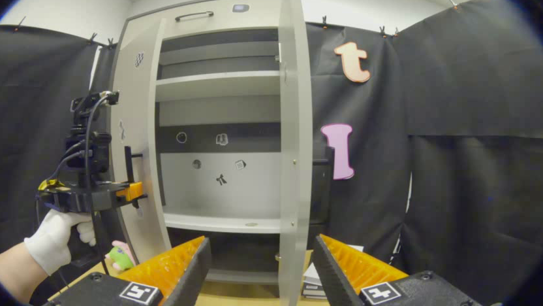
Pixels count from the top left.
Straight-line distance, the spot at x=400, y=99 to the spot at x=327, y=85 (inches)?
18 inches.
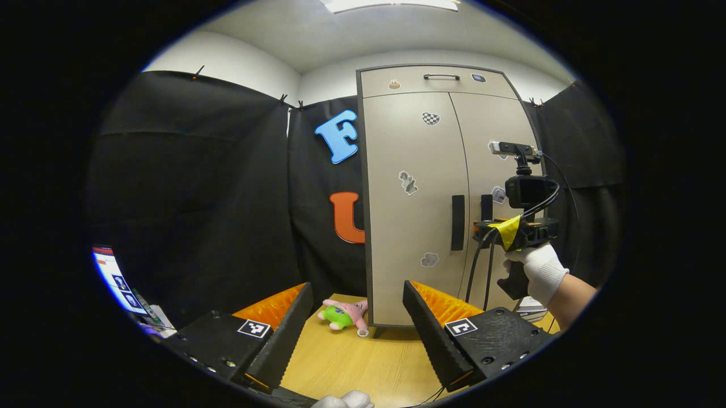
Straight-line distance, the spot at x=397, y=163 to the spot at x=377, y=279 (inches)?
15 inches.
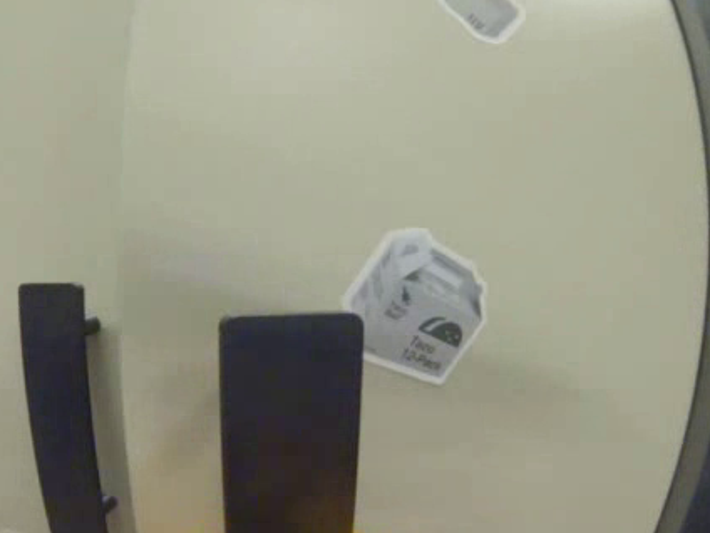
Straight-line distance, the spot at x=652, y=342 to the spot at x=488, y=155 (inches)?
4 inches.
